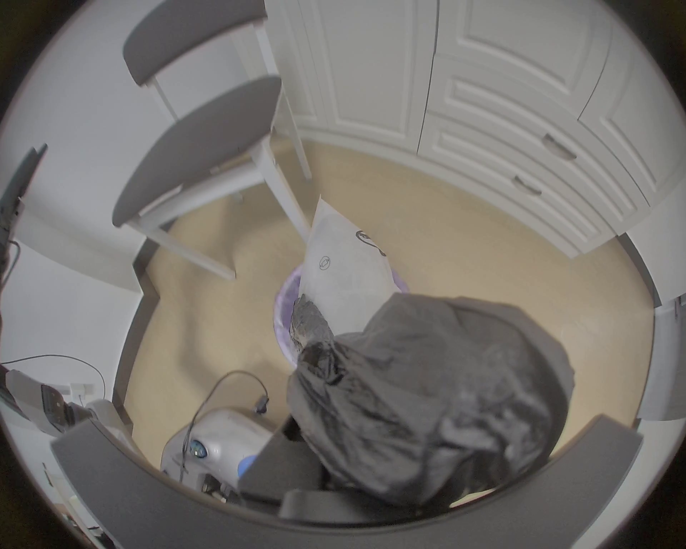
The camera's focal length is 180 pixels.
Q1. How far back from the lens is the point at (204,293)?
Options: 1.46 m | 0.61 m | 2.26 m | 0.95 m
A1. 0.61 m

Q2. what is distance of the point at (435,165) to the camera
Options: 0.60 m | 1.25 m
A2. 0.60 m

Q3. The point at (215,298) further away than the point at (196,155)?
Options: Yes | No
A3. Yes

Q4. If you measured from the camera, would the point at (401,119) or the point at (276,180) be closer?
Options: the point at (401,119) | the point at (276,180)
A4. the point at (276,180)

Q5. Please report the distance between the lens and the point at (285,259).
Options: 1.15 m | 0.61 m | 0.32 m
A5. 0.61 m

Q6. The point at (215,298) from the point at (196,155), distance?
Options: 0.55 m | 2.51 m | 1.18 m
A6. 0.55 m

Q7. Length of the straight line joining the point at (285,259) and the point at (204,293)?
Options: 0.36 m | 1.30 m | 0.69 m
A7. 0.36 m

